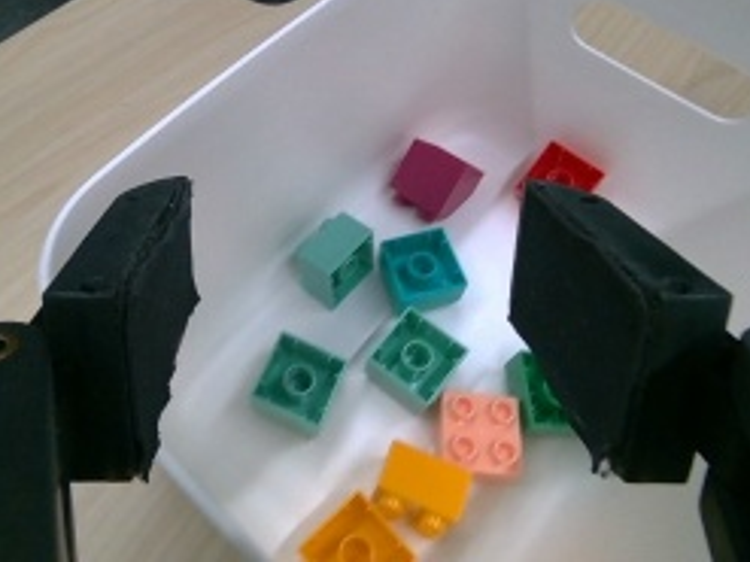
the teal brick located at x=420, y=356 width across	0.03 m.
